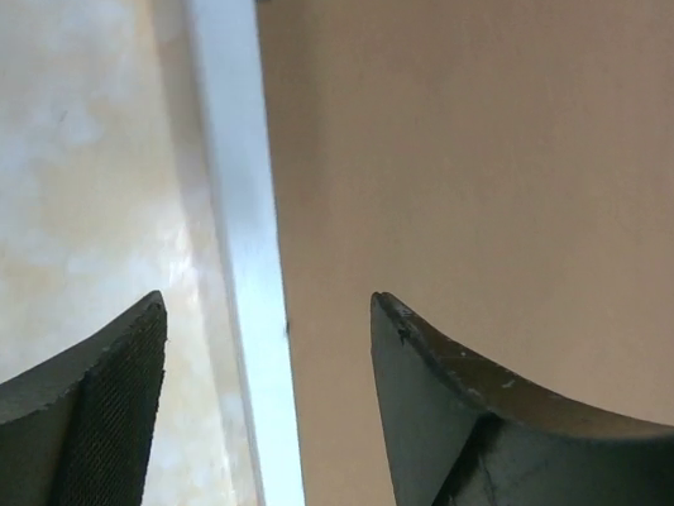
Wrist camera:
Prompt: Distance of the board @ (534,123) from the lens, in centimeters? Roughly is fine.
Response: 21

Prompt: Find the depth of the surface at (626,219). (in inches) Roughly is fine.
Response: 10

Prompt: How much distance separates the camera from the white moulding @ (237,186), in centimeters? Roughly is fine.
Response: 19

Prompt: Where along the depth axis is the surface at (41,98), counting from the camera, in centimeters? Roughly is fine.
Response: 17

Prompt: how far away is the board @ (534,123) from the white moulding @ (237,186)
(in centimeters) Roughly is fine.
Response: 11

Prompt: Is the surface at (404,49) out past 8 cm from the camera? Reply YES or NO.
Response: YES

